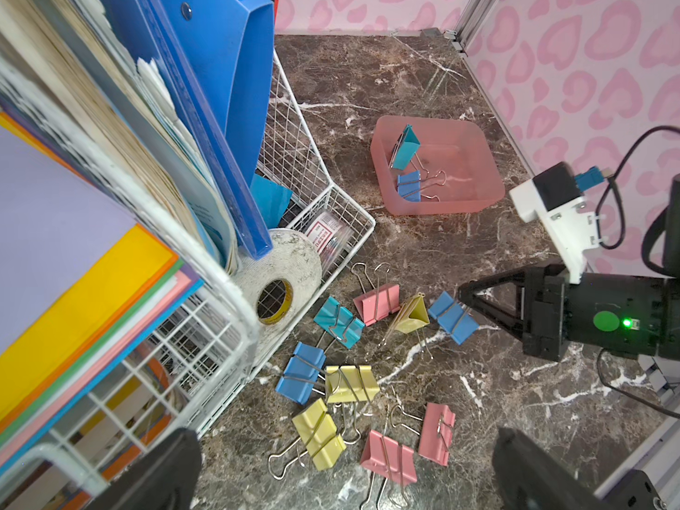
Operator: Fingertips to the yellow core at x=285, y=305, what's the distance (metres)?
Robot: 0.215
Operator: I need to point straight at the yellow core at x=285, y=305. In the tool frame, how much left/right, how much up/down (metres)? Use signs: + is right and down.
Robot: [-0.059, 0.079]
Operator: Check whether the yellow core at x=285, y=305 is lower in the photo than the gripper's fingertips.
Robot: no
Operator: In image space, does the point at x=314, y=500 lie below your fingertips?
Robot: yes
